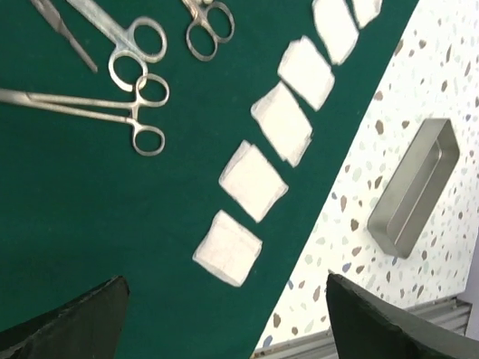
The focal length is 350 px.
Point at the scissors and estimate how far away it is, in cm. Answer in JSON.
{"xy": [199, 14], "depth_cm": 26.9}
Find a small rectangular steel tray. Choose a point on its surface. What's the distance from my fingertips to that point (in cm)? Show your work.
Where the fingertips would meet: at (227, 278), depth ≈ 14.8 cm
Small rectangular steel tray: at (435, 144), depth ≈ 53.2 cm
Forward = object depth − fingertip depth = 53.2 − 14.8 = 38.4 cm
Right of the fingertips ≈ 29.4 cm
Down from the fingertips ≈ -14.0 cm
Distance = √(forward² + right² + down²) = √(38.4² + 29.4² + (-14.0)²) = 50.3 cm
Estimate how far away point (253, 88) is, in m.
0.313
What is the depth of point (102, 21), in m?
0.229
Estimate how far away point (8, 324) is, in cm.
23.2
